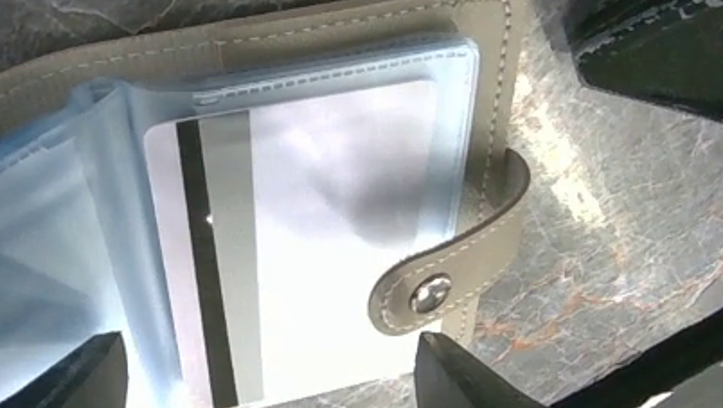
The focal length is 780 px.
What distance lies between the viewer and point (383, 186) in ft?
0.52

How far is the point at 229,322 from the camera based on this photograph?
167 mm

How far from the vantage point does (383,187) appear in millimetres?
158

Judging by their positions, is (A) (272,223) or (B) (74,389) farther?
(A) (272,223)

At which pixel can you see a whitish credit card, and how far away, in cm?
(326, 225), 15.8 cm

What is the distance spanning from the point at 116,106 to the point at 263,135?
2.6cm

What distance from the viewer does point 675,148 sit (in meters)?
0.20

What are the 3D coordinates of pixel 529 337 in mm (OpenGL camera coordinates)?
(49, -39, -233)

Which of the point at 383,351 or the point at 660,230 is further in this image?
the point at 660,230

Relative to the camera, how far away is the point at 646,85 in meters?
0.15

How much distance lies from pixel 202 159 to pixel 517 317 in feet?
0.39

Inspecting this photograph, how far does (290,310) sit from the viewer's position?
0.559ft

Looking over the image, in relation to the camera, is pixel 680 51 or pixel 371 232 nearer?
pixel 680 51

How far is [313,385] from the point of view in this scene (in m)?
0.19

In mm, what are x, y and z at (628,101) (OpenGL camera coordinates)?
(59, 23, -183)

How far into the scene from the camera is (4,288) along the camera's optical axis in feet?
0.41

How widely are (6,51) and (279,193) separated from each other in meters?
0.05
